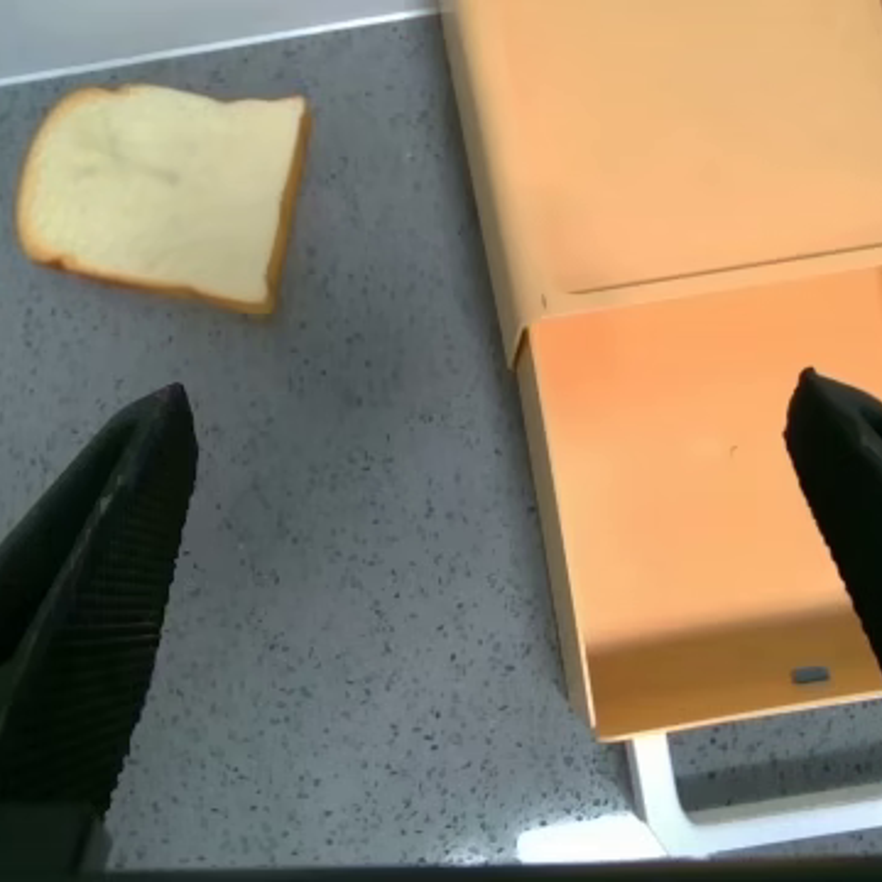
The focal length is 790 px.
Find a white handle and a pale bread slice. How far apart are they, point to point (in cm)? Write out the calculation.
White handle: at (697, 834), depth ≈ 31.6 cm
Pale bread slice: at (162, 167), depth ≈ 39.0 cm
Difference in the image plane ≈ 37.8 cm
Depth difference = 39.0 − 31.6 = 7.4 cm
Distance = √(difference in the image plane² + depth difference²) = √(37.8² + 7.4²) = 38.5 cm
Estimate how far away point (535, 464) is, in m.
0.356
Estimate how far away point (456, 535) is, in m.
0.372
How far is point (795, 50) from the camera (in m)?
0.335
